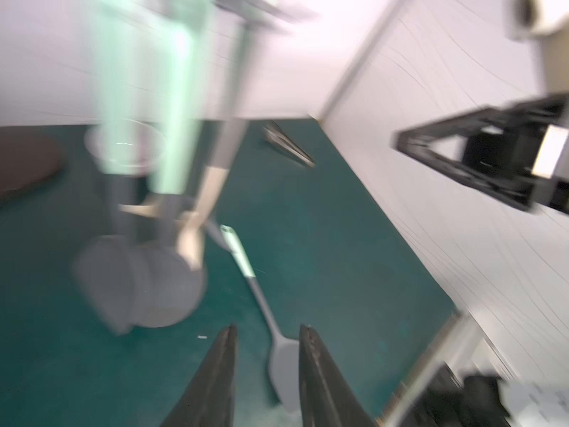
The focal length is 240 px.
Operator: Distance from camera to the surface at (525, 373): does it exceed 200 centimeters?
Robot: no
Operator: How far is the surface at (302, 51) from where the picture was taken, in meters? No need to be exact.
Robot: 0.63
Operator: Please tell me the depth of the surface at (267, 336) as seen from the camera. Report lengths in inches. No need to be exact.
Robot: 17
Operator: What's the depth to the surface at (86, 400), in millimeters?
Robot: 287
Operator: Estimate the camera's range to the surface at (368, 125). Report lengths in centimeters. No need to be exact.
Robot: 80
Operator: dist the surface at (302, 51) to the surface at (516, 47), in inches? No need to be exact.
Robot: 18
